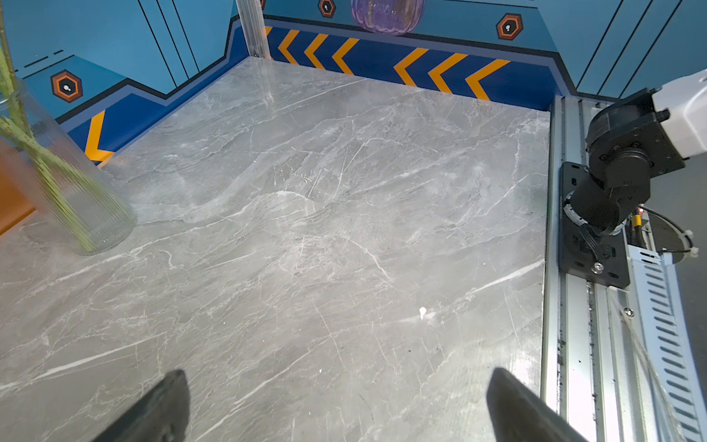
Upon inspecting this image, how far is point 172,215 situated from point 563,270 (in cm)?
53.3

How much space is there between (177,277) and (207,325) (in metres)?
0.08

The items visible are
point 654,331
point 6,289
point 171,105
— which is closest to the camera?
point 654,331

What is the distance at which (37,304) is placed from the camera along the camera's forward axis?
1.184 feet

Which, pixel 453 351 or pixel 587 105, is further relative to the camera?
pixel 587 105

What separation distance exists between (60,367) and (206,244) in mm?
188

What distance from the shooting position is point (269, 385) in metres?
0.31

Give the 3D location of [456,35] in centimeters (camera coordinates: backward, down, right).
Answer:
(-63.3, -35.7, 21.1)

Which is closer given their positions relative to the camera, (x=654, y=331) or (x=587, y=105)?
(x=654, y=331)

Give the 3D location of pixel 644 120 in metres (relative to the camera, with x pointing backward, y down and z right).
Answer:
(-0.315, -0.093, 0.286)

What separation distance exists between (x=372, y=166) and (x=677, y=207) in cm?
43.0

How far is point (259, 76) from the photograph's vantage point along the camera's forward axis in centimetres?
71.1

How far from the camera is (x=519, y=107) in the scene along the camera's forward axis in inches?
26.65

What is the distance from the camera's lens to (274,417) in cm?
29.4

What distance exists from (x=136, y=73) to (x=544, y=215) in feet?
2.46

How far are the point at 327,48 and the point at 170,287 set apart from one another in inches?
25.27

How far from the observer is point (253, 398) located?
0.30 meters

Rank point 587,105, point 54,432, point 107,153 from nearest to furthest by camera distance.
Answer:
point 54,432
point 107,153
point 587,105

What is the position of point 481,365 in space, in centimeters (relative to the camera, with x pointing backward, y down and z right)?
(-32.4, 13.7, 12.9)

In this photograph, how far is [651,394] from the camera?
12.28 inches

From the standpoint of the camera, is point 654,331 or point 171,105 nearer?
point 654,331

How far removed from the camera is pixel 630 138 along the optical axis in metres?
0.32

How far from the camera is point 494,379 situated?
0.10m
